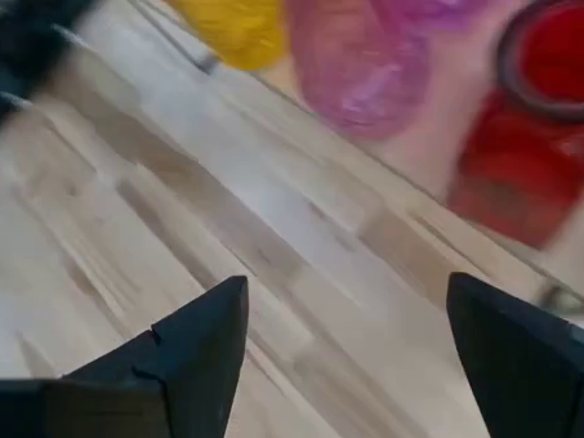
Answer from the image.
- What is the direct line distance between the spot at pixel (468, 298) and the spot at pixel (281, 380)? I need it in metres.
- around 0.303m
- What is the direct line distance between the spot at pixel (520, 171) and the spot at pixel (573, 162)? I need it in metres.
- around 0.023m
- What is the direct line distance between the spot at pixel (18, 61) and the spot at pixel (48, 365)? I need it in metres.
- around 0.377m
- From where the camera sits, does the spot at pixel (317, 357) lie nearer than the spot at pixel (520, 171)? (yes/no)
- no
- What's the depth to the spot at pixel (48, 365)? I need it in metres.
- around 0.456m
